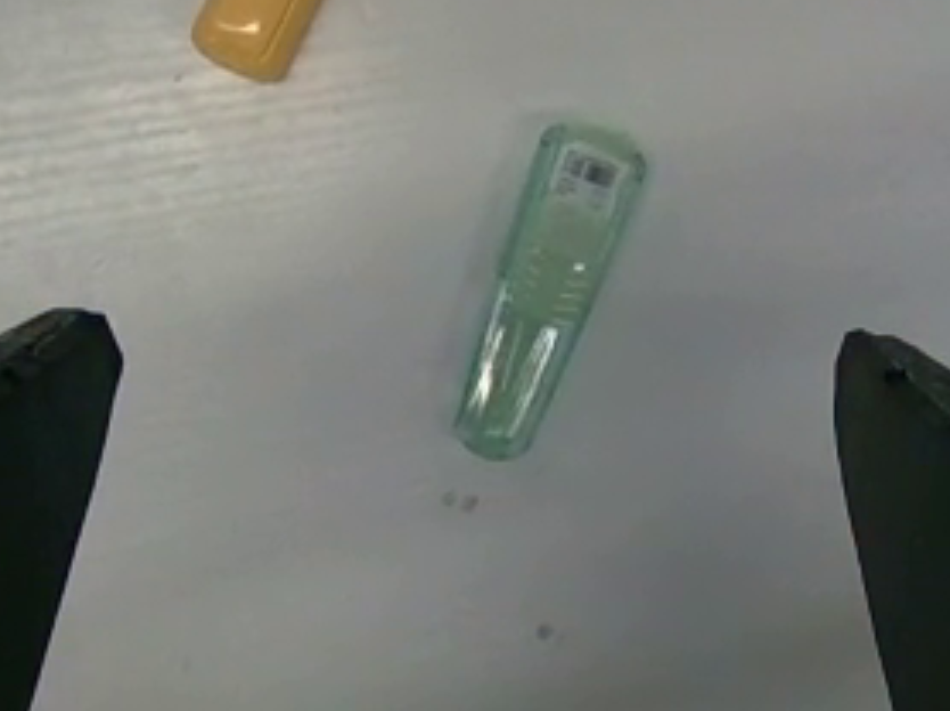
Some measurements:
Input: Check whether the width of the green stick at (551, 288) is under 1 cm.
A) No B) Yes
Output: A)
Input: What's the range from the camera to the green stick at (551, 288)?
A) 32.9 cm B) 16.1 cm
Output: A)
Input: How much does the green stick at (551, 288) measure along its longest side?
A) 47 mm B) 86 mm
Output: B)
